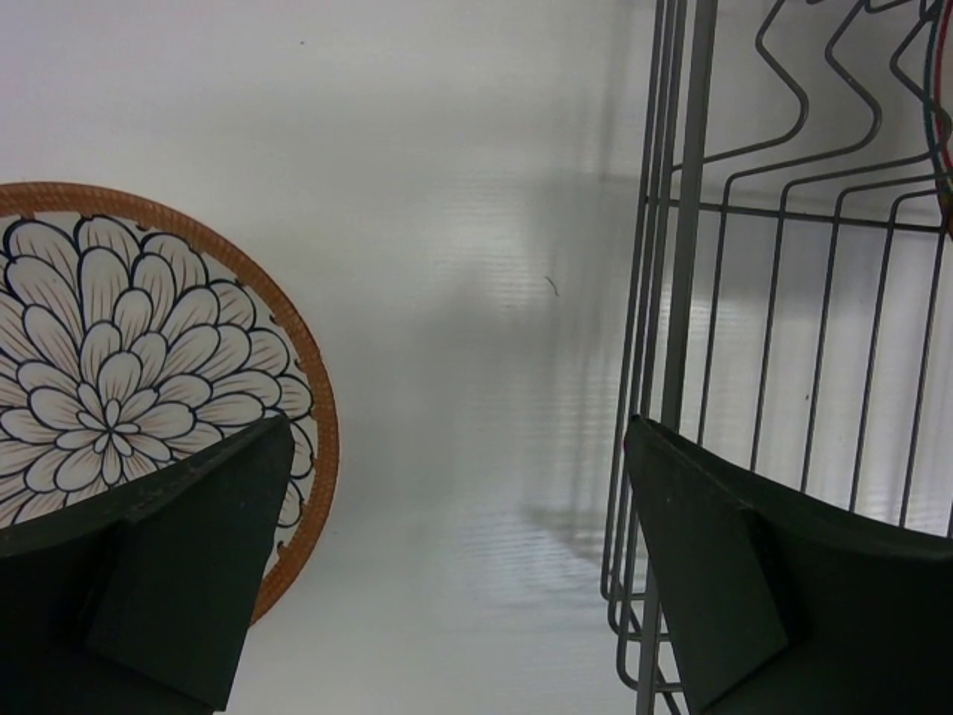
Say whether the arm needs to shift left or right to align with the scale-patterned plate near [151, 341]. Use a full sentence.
Measured against the claw, the scale-patterned plate near [151, 341] lies left.

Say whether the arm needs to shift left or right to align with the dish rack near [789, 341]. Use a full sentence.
Measured against the claw, the dish rack near [789, 341] lies right.

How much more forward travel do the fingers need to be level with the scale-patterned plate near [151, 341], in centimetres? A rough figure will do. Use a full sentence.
To be level with the scale-patterned plate near [151, 341], the gripper must still advance 9 cm.

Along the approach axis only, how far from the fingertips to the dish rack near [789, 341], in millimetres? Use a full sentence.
Ignoring sideways offset, the dish rack near [789, 341] is ahead of the fingertips along the gripper's axis by 120 mm.

